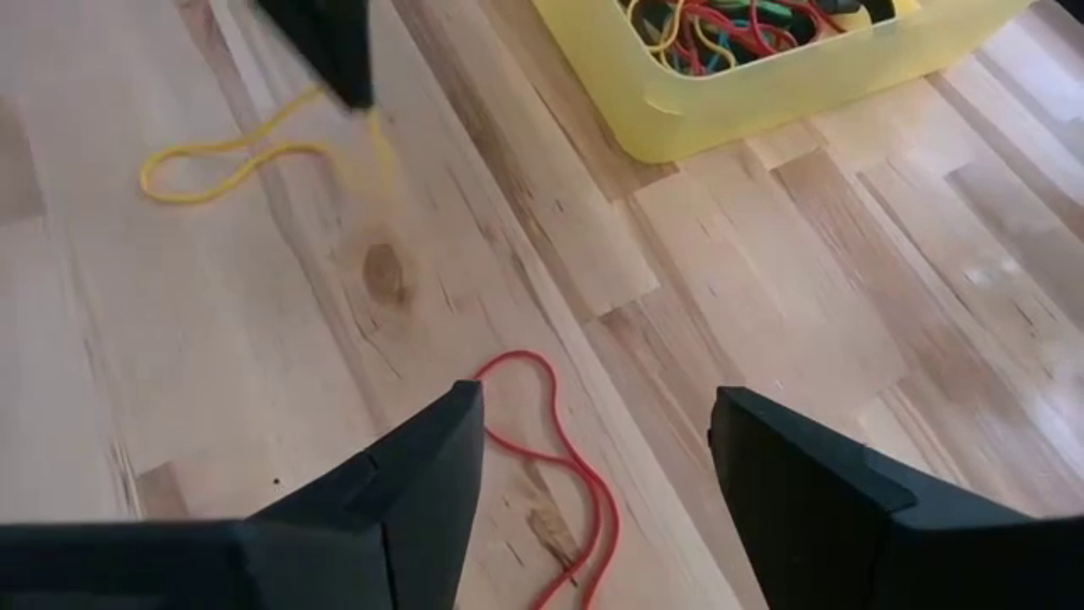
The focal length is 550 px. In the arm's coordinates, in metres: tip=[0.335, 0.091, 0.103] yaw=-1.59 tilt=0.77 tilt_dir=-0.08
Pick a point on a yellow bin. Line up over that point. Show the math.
Yellow bin: pixel (671, 112)
Where the gripper would land: (561, 470)
Offset right in the image ≈ 0.043 m
Offset up in the image ≈ 0.141 m
Image right, in the arm's axes = (cos(yaw), sin(yaw)) = (cos(-1.59), sin(-1.59)) = (-0.019, -1.000)
Image up, in the arm's axes = (-sin(yaw), cos(yaw)) = (1.000, -0.019)
Move = offset right × image right + offset up × image up = 0.043 × (-0.019, -1.000) + 0.141 × (1.000, -0.019) = (0.140, -0.046) m
New position = tip + move = (0.335, 0.091) + (0.140, -0.046) = (0.475, 0.045) m
Length of the move = √(0.140² + (-0.046)²) = 0.147 m
Lined up before moving (within 0.02 m)? 0.147 ≥ 0.02, so no
